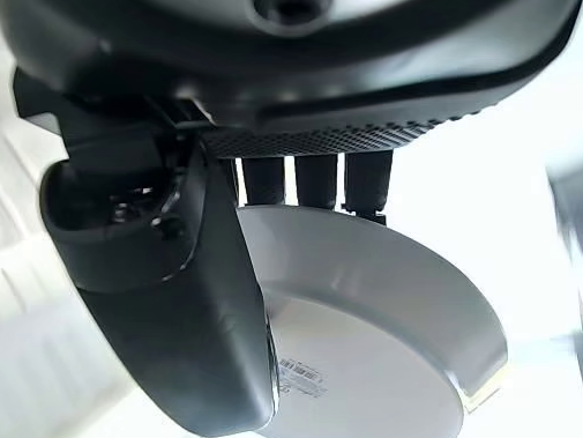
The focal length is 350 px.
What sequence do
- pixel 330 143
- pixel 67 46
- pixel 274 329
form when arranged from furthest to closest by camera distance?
pixel 274 329 > pixel 330 143 > pixel 67 46

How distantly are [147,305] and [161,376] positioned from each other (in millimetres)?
19

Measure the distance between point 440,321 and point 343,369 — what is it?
32 mm

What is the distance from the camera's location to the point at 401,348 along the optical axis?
0.10 meters

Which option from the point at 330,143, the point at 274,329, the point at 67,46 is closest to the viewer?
the point at 67,46

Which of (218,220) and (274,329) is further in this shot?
(274,329)

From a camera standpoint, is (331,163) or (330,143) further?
(331,163)

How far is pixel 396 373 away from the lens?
0.10m

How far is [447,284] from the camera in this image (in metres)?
0.10

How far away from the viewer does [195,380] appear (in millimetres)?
68

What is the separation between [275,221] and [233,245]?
0.04 metres

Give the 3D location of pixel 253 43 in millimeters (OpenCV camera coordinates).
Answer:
(-5, -22, 45)

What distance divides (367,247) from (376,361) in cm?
3.4

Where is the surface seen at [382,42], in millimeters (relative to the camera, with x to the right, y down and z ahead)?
(11, -21, 45)

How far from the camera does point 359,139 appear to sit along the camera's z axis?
75 mm

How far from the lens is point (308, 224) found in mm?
105

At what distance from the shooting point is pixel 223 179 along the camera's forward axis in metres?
0.07

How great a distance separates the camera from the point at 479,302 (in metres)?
0.11

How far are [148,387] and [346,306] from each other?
53mm

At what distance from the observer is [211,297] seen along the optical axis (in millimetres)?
60

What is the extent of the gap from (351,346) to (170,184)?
7.2 cm

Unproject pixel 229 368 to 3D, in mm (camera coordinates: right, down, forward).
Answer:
(-13, 30, 67)

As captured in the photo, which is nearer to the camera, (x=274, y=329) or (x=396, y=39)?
(x=396, y=39)
